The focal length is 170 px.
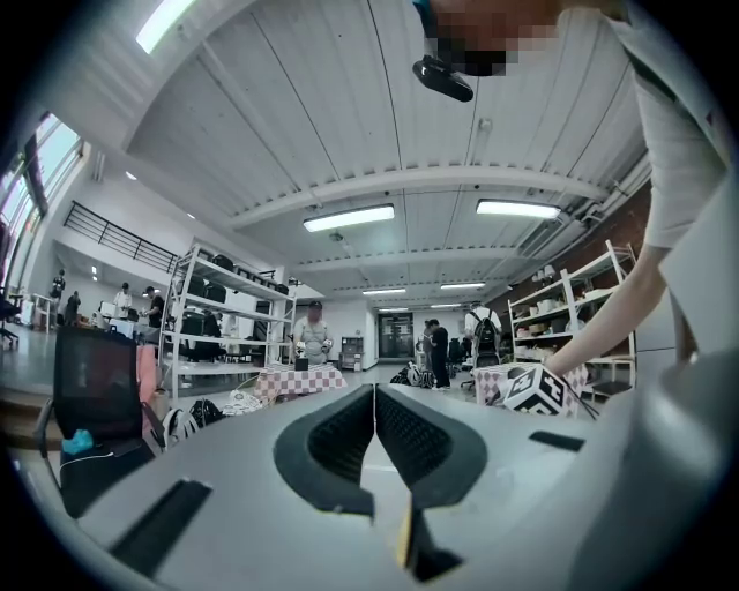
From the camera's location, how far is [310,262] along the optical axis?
4.002m

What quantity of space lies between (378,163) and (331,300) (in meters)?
5.056

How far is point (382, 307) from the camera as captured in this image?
568.5 centimetres

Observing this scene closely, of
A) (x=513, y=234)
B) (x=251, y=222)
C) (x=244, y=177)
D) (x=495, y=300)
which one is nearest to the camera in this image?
(x=244, y=177)

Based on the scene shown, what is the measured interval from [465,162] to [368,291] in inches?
153.71

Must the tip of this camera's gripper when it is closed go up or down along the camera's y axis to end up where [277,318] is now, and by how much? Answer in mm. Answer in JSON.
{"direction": "down", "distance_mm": 308}

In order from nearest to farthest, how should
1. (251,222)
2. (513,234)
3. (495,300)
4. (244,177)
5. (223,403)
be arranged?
1. (223,403)
2. (244,177)
3. (251,222)
4. (513,234)
5. (495,300)

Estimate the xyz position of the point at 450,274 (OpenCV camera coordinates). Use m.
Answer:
(2.172, -0.642, 4.537)

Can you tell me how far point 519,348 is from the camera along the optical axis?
341.8 cm

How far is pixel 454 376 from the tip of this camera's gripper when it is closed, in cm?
547.8

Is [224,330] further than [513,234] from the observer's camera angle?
Yes

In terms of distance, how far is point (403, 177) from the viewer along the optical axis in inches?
65.95

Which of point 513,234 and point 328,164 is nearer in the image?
point 328,164

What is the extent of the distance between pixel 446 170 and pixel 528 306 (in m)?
3.833

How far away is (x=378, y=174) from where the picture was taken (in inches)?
69.02

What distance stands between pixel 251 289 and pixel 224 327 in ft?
12.249

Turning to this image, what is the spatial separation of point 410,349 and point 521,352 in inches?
132.85

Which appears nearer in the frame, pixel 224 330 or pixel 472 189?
pixel 472 189

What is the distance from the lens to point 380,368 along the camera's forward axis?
5.950 meters

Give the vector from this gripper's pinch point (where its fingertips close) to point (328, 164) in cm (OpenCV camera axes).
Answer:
(-49.2, -153.3, 151.7)

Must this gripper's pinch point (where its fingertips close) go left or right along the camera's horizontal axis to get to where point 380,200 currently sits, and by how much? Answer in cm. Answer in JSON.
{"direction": "right", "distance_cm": 10.6}

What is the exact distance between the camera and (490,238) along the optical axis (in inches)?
114.72

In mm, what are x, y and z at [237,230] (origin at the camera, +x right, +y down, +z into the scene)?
(-2260, -1129, 2385)

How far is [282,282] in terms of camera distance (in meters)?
3.558

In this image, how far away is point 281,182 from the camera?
1.803 metres

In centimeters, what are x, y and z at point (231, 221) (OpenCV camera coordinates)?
(-226.7, -123.5, 222.4)

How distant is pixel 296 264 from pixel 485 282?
503.7cm
